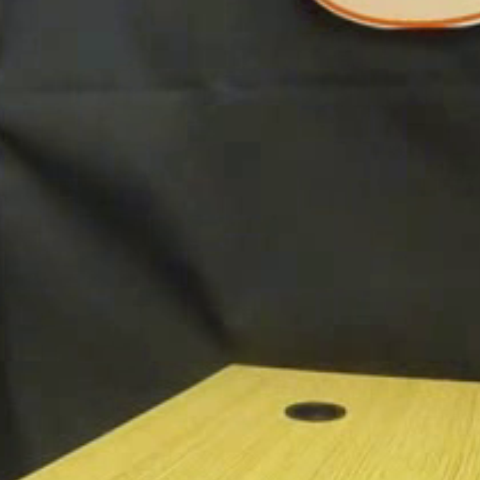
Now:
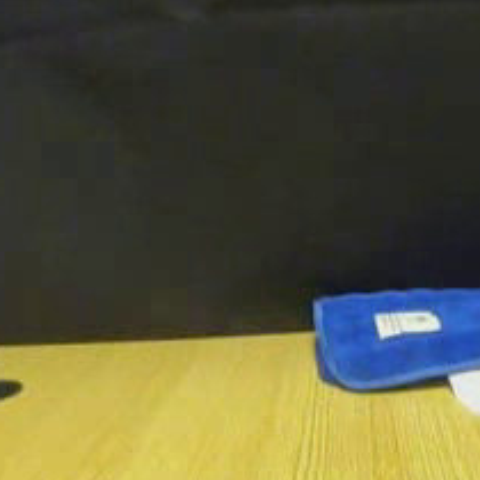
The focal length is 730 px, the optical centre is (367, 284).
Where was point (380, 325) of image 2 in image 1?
out of view
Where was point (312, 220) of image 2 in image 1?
out of view
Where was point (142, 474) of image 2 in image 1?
out of view
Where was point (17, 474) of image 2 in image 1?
out of view
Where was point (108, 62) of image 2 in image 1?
[458, 117]
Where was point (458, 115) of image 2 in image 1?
out of view
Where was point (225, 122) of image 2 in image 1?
out of view
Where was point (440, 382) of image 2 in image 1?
out of view
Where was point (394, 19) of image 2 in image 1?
out of view
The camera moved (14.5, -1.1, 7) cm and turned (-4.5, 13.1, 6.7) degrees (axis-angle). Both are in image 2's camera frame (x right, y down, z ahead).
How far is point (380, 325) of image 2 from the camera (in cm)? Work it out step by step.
Same point in image 1: out of view, so can't triangulate
Depth by eye ≈ 62.2 cm
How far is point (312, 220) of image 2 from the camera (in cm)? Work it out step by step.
Same point in image 1: out of view, so can't triangulate
Depth by eye ≈ 66.6 cm
